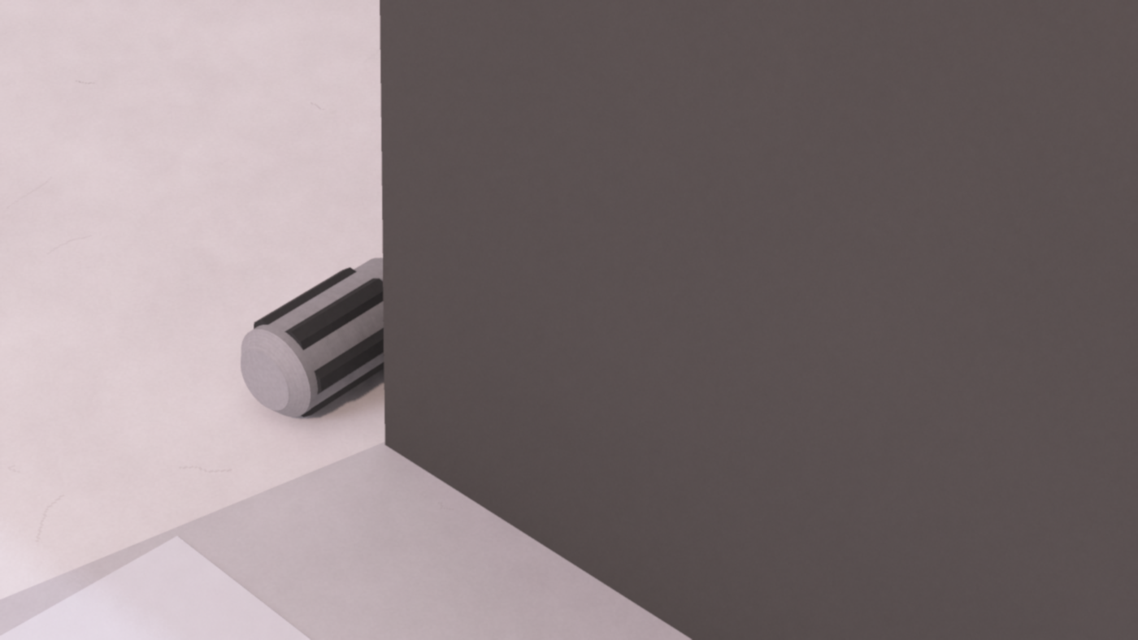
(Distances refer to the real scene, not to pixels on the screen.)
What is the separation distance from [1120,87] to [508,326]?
14.0 cm

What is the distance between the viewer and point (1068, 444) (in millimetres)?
325

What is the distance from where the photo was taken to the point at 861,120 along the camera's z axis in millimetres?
326

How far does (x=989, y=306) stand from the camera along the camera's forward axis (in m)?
0.324

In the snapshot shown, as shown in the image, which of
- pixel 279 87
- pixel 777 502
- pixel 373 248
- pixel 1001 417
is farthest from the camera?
pixel 279 87

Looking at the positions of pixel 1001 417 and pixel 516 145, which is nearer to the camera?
pixel 1001 417

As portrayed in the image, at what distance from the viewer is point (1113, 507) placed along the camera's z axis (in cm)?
32.4

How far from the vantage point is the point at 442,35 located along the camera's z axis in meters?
0.382

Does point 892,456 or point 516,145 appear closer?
point 892,456

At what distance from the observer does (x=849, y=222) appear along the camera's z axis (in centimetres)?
33.6

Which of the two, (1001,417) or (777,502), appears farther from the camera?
(777,502)

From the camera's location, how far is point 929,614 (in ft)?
1.181

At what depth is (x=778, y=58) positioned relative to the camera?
13.07 inches

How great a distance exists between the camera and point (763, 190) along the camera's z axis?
345 mm

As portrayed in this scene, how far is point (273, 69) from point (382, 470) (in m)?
0.164

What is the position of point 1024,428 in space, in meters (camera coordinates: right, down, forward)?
(0.066, 0.016, 0.330)

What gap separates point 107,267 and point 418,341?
0.341ft

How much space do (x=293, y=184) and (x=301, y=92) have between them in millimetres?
42

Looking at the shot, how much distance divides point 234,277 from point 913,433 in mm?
197

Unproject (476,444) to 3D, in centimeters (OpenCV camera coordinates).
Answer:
(-1.7, 2.3, 42.5)

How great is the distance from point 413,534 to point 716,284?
0.094 metres

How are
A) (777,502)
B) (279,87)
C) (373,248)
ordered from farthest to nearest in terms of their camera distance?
(279,87), (373,248), (777,502)

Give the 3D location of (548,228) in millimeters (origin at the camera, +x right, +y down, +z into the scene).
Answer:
(-4, -15, 384)
